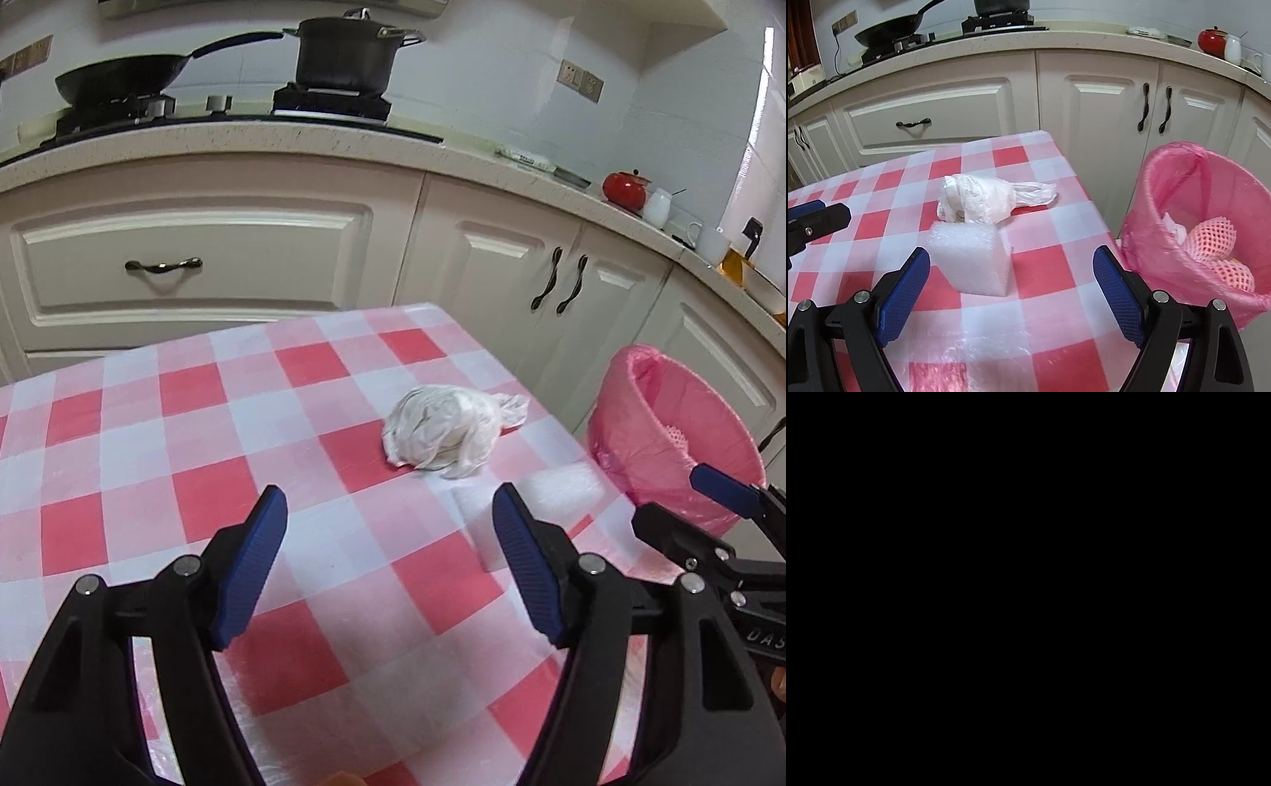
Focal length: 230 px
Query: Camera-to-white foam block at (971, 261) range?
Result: approx. 16.2 centimetres
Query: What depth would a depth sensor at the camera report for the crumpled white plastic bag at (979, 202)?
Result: approx. 23.7 centimetres
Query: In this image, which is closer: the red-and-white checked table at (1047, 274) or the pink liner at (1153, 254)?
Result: the pink liner
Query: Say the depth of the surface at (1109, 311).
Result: approx. 18.8 centimetres
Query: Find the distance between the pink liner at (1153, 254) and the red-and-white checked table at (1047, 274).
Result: approx. 10.7 centimetres
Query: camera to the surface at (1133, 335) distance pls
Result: approx. 6.8 centimetres
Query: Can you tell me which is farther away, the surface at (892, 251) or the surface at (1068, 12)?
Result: the surface at (1068, 12)
